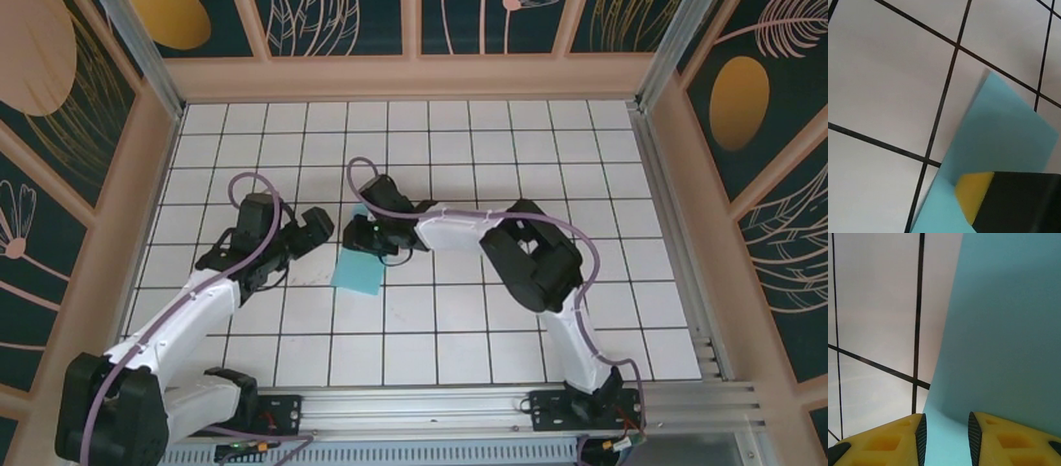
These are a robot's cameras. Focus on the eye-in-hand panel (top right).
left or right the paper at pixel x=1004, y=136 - Right.
